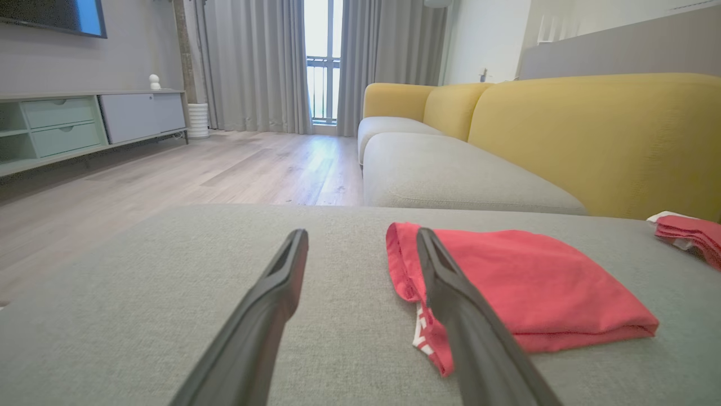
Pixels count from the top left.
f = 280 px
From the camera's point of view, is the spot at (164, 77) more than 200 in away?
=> No
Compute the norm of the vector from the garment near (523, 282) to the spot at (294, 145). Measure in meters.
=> 2.876 m
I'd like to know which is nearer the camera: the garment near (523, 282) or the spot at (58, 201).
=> The garment near (523, 282)
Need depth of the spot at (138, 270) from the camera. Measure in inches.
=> 11.4 in
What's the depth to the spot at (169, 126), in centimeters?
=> 234.6 cm
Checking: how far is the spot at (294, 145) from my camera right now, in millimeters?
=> 2879 mm
